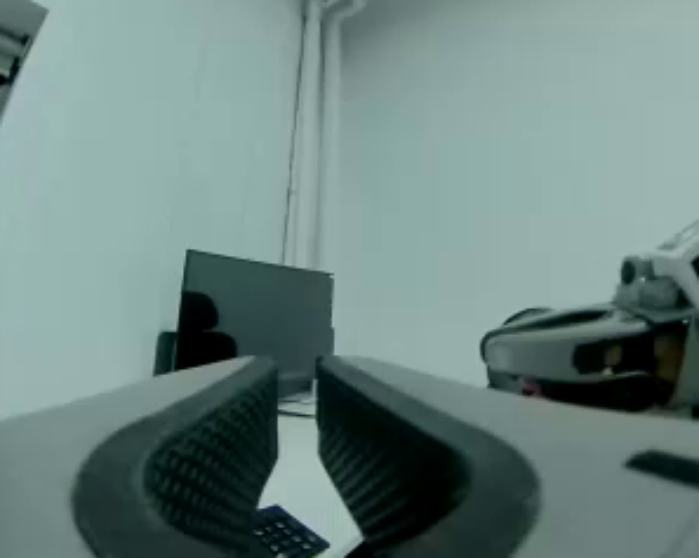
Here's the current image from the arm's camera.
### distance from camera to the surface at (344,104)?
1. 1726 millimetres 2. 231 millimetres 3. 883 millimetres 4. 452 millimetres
1

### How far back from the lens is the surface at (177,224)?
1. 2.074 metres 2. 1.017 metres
2

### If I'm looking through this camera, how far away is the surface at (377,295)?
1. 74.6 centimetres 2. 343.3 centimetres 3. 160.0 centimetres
3

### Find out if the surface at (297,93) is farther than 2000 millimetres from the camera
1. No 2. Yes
1

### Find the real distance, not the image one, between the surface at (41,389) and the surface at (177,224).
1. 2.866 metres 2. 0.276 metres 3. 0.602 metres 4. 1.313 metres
3

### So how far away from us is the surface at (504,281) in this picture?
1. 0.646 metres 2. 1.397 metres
2

